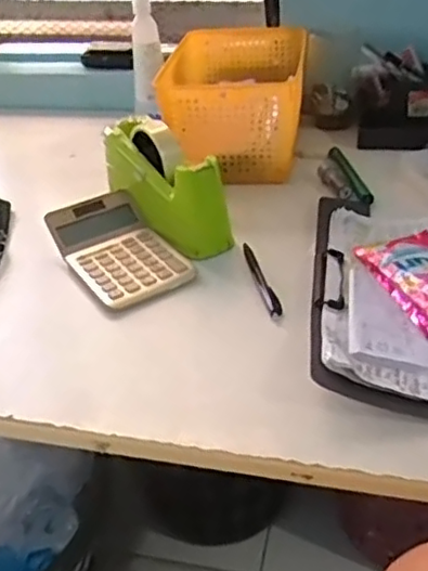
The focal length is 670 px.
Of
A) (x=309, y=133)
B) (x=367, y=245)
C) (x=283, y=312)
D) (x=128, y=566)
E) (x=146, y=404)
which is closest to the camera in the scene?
(x=146, y=404)

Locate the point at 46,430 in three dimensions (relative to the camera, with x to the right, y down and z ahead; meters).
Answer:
(-0.138, 0.119, 0.562)

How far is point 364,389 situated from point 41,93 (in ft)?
2.922

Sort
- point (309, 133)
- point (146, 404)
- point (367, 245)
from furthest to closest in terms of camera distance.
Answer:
point (309, 133), point (367, 245), point (146, 404)

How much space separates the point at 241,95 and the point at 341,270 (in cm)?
25.8

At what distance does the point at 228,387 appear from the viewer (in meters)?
0.585

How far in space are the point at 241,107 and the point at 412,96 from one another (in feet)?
0.936

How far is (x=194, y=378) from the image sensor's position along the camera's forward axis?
1.976 ft

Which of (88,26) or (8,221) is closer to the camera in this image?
(8,221)

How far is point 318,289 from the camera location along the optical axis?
0.658m

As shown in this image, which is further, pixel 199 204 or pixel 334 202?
pixel 334 202

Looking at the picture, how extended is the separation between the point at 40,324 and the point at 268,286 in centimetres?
23.3

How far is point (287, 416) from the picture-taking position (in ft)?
1.803

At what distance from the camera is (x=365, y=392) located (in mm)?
540

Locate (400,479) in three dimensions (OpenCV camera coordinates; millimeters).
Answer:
(134, 139, 494)

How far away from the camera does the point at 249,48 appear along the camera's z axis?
1002mm

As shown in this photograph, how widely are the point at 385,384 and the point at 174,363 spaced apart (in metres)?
0.188

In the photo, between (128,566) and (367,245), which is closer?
(367,245)

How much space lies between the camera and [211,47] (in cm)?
100.7

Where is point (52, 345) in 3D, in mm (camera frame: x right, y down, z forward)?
(-155, 56, 648)

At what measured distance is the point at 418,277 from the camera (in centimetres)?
63.3

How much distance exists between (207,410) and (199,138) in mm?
402

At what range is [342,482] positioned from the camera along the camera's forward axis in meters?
0.506
